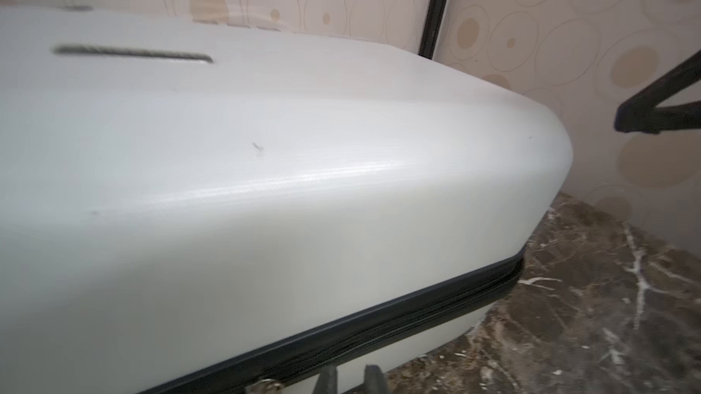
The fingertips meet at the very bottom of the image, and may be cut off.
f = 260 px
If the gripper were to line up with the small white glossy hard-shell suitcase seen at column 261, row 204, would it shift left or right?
Left
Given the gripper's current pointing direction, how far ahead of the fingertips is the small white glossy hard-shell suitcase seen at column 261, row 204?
13 millimetres
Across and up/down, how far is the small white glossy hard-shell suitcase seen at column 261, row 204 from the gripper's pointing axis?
Left 27 millimetres, then up 59 millimetres
